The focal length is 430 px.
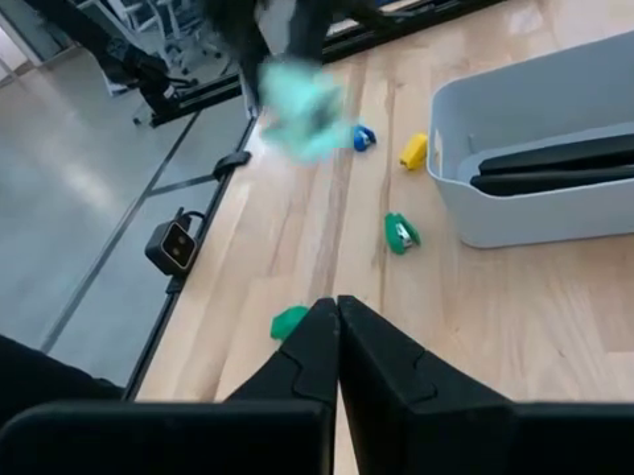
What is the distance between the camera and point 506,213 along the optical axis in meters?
0.305

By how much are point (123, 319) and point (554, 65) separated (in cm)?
194.4

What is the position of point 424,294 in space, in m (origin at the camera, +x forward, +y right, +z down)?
(0.340, 0.084, 0.045)

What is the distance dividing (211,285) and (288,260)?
0.090m

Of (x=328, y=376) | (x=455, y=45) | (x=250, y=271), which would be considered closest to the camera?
(x=328, y=376)

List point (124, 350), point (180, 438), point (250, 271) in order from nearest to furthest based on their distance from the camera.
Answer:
point (180, 438) < point (250, 271) < point (124, 350)

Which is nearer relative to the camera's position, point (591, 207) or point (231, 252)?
point (591, 207)

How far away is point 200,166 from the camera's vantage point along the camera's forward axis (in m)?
2.632

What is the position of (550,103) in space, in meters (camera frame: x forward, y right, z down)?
(0.377, 0.200, -0.116)

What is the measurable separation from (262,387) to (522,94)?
15.45 inches

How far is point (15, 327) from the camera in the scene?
2208 mm

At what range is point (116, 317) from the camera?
75.77 inches

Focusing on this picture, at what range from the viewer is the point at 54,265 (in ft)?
8.219

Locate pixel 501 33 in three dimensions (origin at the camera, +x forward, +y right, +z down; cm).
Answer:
(56.6, 23.9, -26.6)

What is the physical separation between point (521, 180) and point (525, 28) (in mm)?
334

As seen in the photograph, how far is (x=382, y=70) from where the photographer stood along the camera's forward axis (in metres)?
0.634

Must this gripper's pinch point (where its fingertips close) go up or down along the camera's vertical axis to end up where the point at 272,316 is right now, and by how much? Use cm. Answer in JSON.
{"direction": "down", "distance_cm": 5.3}

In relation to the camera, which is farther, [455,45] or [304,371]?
[455,45]

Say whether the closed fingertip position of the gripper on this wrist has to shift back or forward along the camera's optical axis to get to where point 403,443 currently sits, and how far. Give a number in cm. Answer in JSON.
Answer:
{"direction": "back", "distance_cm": 5.0}

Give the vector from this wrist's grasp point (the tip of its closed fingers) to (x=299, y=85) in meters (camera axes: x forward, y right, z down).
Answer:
(0.160, -0.016, -0.116)

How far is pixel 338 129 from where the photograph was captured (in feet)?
0.808

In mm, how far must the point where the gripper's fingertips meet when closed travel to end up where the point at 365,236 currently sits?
303

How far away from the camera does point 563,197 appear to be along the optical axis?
286 millimetres

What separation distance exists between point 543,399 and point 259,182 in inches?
15.78

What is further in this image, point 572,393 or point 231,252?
point 231,252

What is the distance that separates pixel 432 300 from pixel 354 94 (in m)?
0.383

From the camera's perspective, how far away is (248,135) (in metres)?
0.668
